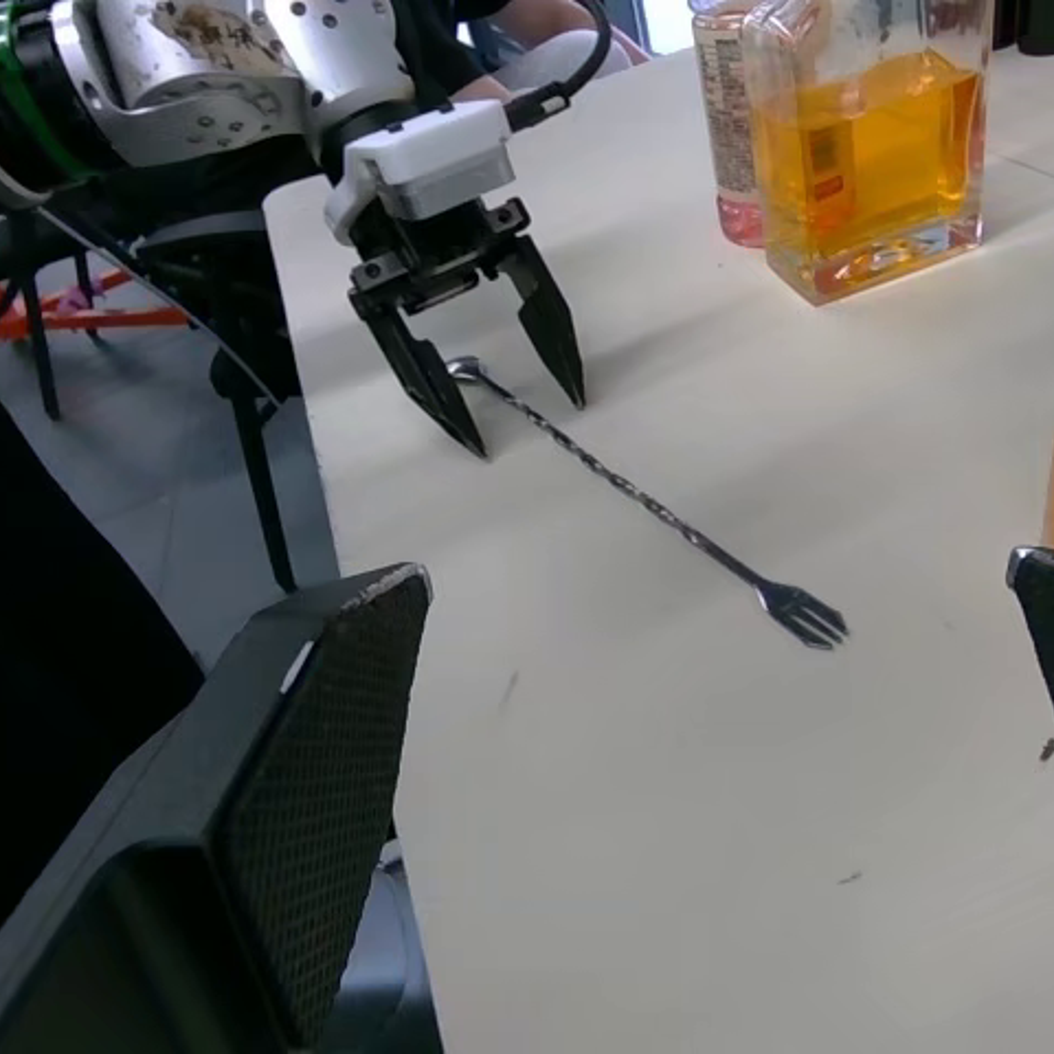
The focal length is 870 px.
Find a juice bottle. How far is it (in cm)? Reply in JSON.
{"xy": [866, 88], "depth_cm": 34.3}
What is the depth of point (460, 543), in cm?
31.2
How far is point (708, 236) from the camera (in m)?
0.46
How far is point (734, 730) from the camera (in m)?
0.24
